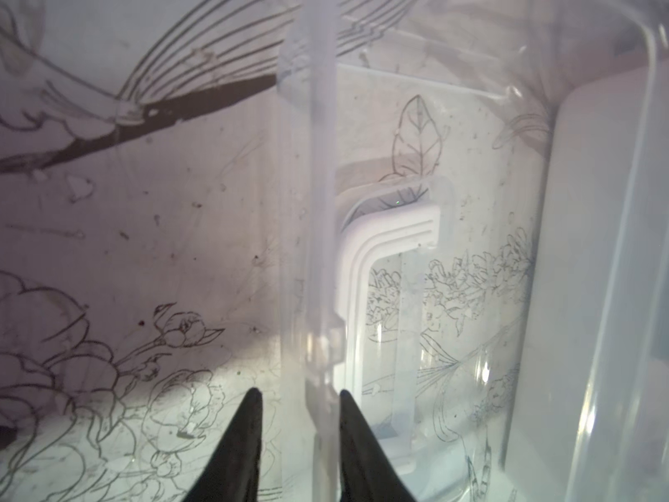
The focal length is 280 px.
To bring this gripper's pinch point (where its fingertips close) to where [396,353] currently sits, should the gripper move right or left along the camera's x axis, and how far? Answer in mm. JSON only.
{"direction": "right", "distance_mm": 42}

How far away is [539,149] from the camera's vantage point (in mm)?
179

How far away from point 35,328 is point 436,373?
182 millimetres

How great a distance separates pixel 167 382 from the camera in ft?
0.32

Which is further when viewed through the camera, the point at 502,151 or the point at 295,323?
the point at 502,151

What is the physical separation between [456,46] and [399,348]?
0.14m

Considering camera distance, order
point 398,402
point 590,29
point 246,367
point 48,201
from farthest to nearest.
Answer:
point 590,29, point 398,402, point 246,367, point 48,201

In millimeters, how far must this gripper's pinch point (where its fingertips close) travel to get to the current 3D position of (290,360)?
26

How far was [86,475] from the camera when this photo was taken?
0.09 m

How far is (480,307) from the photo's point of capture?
17.9 cm

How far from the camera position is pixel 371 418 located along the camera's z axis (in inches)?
6.00

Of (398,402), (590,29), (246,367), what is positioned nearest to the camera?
(246,367)

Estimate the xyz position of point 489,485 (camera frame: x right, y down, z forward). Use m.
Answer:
(0.112, 0.161, 0.223)

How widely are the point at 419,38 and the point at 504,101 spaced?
0.204 ft

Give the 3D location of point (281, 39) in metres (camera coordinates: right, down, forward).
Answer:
(-0.019, -0.070, 0.097)

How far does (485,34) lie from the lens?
14.3 cm

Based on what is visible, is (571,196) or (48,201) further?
(571,196)

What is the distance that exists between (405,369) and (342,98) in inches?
5.09

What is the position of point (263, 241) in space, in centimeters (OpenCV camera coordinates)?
(-2.8, -0.4, 10.7)

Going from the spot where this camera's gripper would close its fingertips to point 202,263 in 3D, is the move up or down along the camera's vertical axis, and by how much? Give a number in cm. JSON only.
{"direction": "up", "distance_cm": 4.5}

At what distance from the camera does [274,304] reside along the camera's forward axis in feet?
0.37

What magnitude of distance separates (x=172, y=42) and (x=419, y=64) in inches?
3.92

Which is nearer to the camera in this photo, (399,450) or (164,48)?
(164,48)

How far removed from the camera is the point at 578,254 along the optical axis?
0.549 feet

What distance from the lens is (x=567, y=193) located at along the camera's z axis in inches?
6.70

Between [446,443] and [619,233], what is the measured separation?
14.2 cm

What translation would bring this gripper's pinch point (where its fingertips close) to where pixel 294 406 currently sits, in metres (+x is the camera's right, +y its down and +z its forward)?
(-0.007, 0.015, 0.028)
